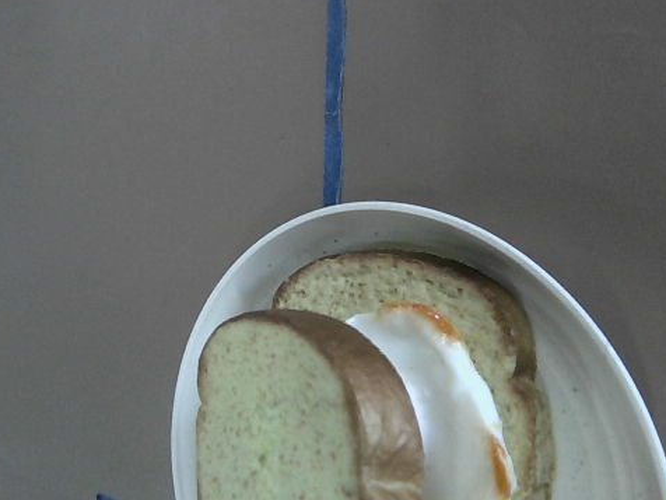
Where along the depth axis is the surface at [107, 251], counting from the camera? Use centimetres.

37.3cm.

The surface at [344, 486] or the surface at [447, 184], which one's closer?

The surface at [344, 486].

Give me the range from the camera to the surface at [315, 116]. Use centimetres.

28.6cm.

distance camera the surface at [508, 172]
Use centimetres.

23.6cm.

Please tell me the depth of the surface at [118, 182] as seen from the camera. Use centimetres.

36.7cm.

Compute the norm of the vector from the surface at [118, 182] to the surface at [447, 184]. Use centimetres.

20.5cm.

Is it more than 52cm from the camera to the surface at [409, 157]?

No.

